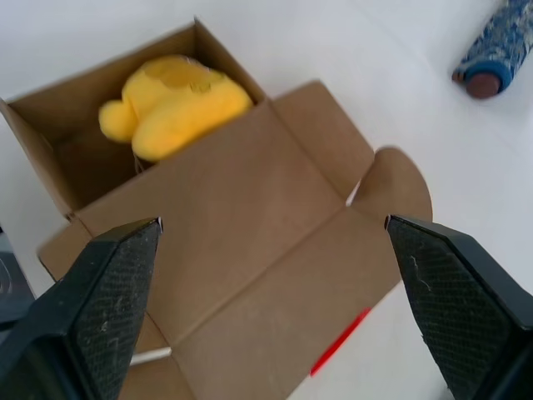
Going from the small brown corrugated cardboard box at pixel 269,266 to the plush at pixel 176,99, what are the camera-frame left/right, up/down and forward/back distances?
Left by 5.7 centimeters, then up by 10.1 centimeters, then forward by 1.5 centimeters.
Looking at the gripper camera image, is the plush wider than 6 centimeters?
Yes.
